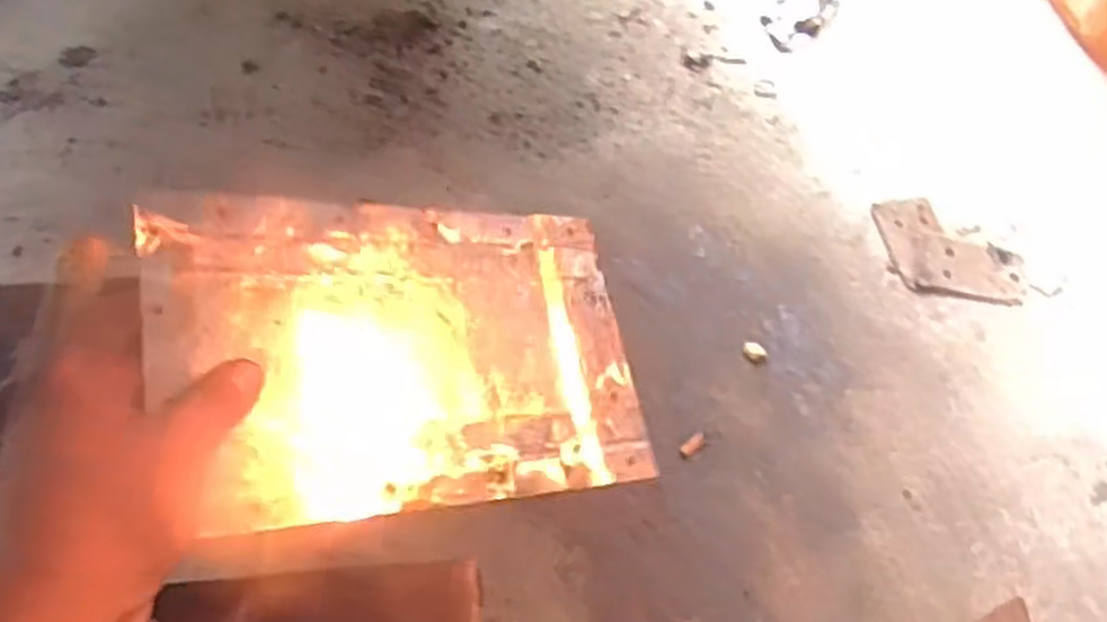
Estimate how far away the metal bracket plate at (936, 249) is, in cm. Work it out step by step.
Opposite edges: (872, 204), (1020, 304)
Actual size ≈ 22.4 cm
Size in pixels = √((1020 − 872)² + (304 − 204)²) = 179 px
Focal length ≈ 900 px
Distance = focal length × actual size / size in pixels = 900 × 22.4 / 179 = 112.6 cm
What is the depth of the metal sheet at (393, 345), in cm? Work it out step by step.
Opposite edges: (143, 368), (630, 368)
Actual size ≈ 24.8 cm
Size in pixels = 630 − 143 = 487 px
Distance = focal length × actual size / size in pixels = 900 × 24.8 / 487 = 45.8 cm
